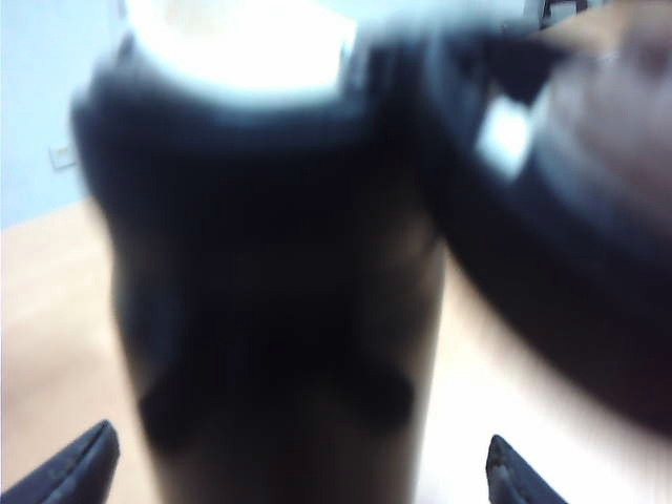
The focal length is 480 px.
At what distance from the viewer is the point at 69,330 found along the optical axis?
0.336 m

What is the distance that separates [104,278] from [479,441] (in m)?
0.312

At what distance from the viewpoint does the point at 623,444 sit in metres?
0.251

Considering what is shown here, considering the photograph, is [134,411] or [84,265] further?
[84,265]

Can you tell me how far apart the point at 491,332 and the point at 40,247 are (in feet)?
1.314

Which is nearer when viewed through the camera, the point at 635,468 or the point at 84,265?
the point at 635,468

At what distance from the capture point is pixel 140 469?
24.0 centimetres

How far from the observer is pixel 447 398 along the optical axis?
27.9 cm

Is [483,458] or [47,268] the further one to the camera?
[47,268]

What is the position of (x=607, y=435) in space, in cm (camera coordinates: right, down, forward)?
(14.2, 9.9, 25.6)

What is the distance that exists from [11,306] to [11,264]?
0.071 meters

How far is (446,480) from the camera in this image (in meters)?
0.234

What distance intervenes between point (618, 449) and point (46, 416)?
1.019 feet

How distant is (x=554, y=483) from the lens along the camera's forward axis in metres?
0.232

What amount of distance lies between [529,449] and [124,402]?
226mm

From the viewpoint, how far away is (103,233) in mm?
463

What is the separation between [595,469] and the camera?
23.8 centimetres

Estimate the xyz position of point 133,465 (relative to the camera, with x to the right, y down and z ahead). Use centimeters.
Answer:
(-10.5, 10.8, 24.1)

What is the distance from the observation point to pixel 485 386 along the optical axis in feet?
0.944

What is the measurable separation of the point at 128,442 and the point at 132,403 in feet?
0.091

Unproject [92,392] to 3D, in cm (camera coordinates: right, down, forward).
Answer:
(-14.8, 8.4, 28.5)
